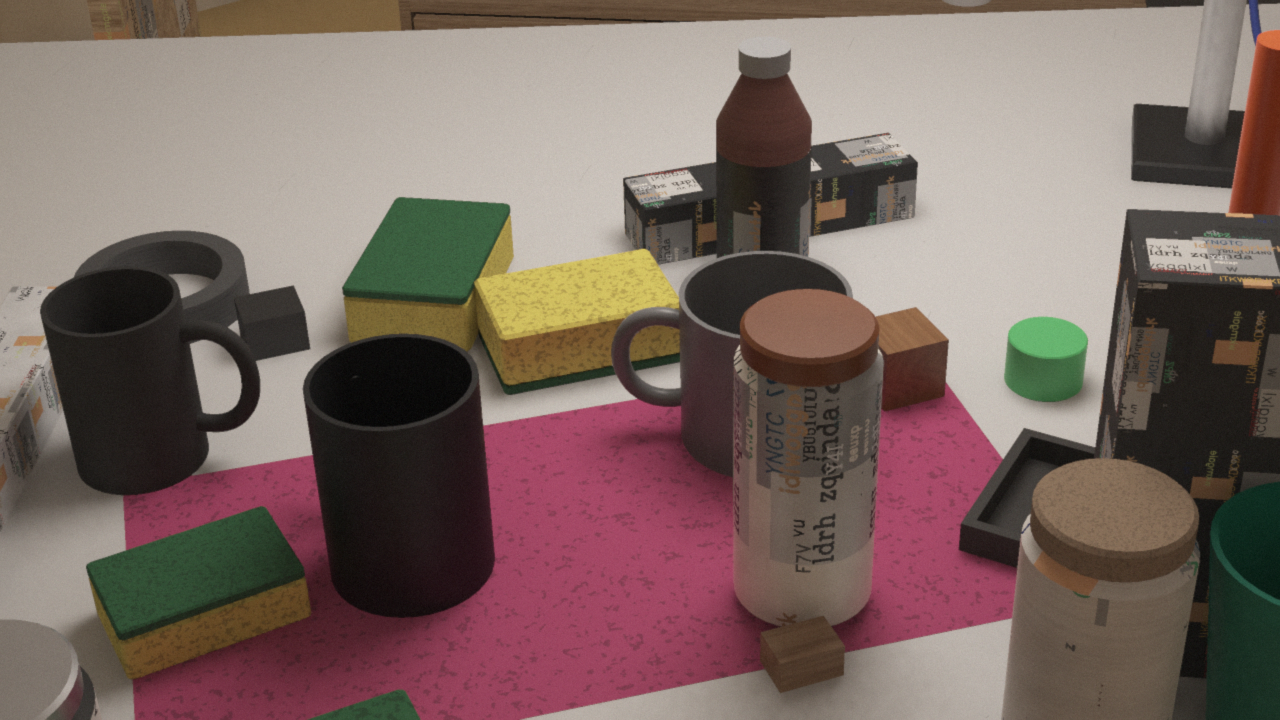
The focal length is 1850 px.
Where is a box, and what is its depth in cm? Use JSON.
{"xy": [838, 197], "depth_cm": 117.4}
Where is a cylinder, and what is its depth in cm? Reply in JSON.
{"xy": [1045, 359], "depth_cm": 100.6}
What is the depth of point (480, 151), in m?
1.299
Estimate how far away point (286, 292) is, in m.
1.092
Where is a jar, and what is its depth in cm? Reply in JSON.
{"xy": [1102, 595], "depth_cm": 70.1}
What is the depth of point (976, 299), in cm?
111.5
